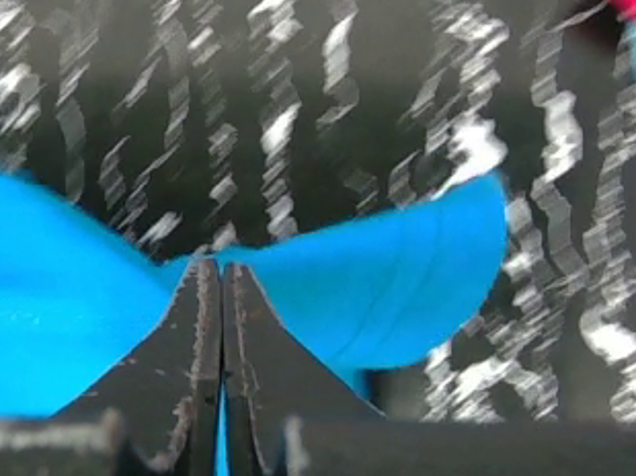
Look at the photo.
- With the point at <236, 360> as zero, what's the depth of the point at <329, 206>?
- ~41.7 centimetres.
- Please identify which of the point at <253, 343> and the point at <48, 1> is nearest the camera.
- The point at <253, 343>.
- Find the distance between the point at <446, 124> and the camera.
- ~52.4 centimetres.
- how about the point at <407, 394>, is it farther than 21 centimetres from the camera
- Yes.
